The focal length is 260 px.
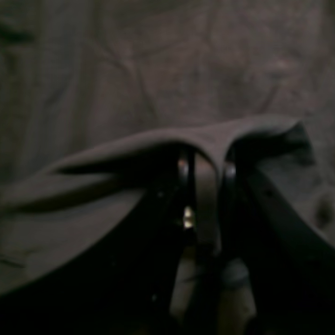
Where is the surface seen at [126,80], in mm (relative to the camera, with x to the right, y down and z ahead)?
(-24, -54, 167)

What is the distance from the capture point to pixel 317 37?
12.0cm

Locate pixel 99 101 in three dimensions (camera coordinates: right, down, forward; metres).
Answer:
(-0.042, -0.042, 0.174)

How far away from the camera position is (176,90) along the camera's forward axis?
15.1 centimetres

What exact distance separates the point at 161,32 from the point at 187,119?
62 mm

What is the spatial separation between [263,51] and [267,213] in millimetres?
103

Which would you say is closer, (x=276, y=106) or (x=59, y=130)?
(x=276, y=106)

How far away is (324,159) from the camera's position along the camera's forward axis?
0.357 ft

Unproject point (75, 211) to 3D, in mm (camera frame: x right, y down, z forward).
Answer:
(-53, 26, 164)

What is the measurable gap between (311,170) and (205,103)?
0.07m

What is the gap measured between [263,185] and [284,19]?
4.19 inches

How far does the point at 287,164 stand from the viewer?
4.55 inches

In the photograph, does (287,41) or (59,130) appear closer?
(287,41)

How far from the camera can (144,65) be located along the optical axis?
163 millimetres

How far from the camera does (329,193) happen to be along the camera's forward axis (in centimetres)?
10.5

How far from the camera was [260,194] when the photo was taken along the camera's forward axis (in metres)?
0.08

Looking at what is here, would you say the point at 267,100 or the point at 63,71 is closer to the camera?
the point at 267,100

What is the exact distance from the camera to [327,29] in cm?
11.8

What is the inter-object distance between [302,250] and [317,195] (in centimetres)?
6.5

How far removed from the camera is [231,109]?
0.446ft
